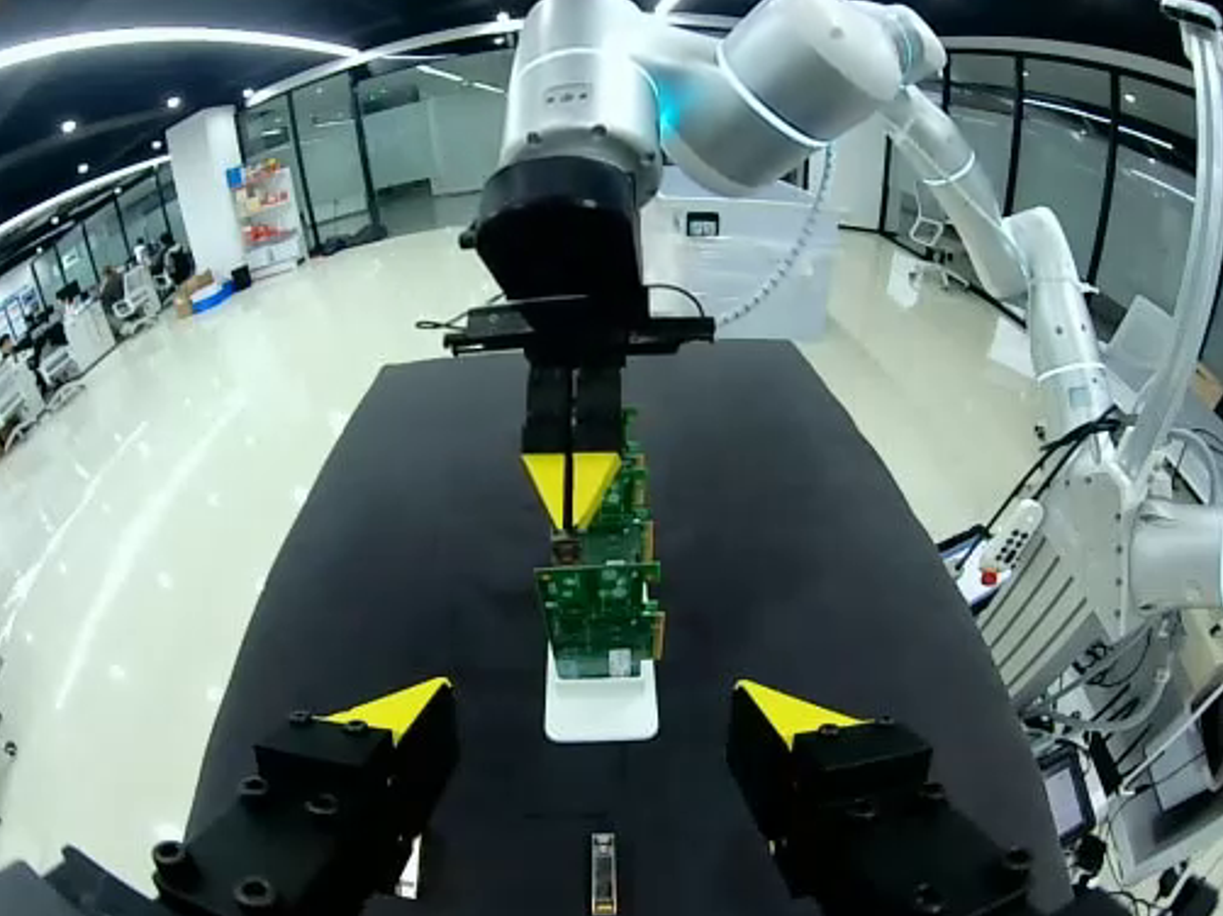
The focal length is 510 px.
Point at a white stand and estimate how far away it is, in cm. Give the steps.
Position in the image: (610, 707)
Edge pixels: (546, 695), (654, 695)
Span in the image = 654 - 546 = 108 px
Actual span ~ 7.9 cm
Depth = focal length * actual span / span in the image = 510 * 7.9 / 108 = 37.3 cm
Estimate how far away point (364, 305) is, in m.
3.41
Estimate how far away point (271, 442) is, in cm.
214.1
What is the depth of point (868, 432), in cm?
201.9
